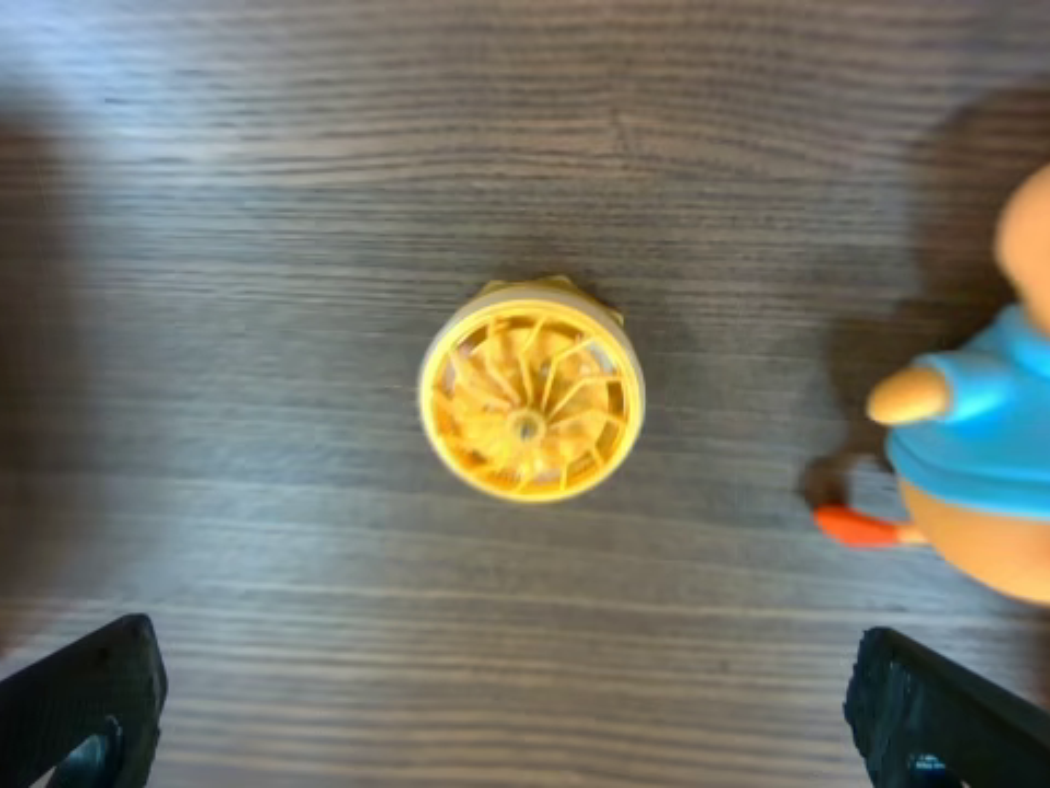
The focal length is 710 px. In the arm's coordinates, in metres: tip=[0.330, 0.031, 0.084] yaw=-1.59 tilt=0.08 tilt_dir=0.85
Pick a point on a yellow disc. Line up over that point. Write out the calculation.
Yellow disc: at (532, 390)
Going straight down, the gripper lands at: (540, 430)
Gap right in the picture ≈ -0.002 m
Gap up in the picture ≈ 0.010 m
Picture right, in the arm's axes = (cos(yaw), sin(yaw)) = (cos(-1.59), sin(-1.59)) = (-0.019, -1.000)
Picture up, in the arm's axes = (-sin(yaw), cos(yaw)) = (1.000, -0.019)
Move = gap right · picture right + gap up · picture up = -0.002 · (-0.019, -1.000) + 0.010 · (1.000, -0.019) = (0.010, 0.002) m
Goal = tip + move = (0.330, 0.031) + (0.010, 0.002) = (0.340, 0.033) m
Length of the move = √(0.010² + 0.002²) = 0.010 m
Lined up before moving (within 0.02 m)? 0.010 < 0.02, so yes
